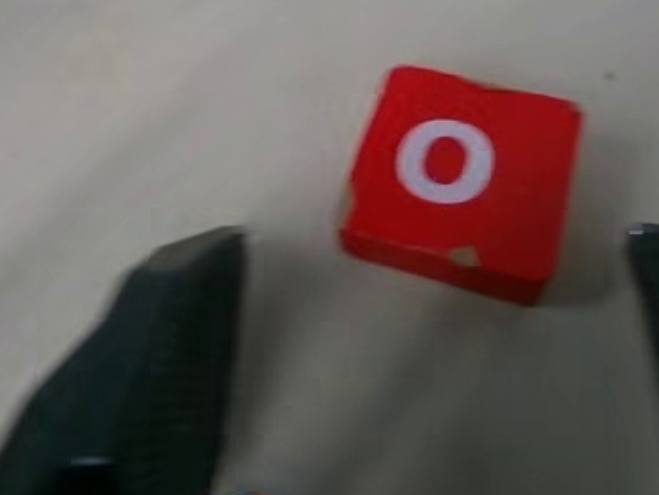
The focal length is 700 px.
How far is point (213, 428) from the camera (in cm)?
8.9
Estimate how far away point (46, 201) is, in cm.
11.8
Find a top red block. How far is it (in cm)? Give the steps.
Location: (461, 174)
Edge pixels: (356, 160), (565, 206)
Span in pixels = sqrt((565 - 356)^2 + (206 - 160)^2) = 214 px
Real span ≈ 3.1 cm
Depth = focal length * real span / span in pixels = 700 * 3.1 / 214 = 10.1 cm
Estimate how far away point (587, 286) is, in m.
0.109
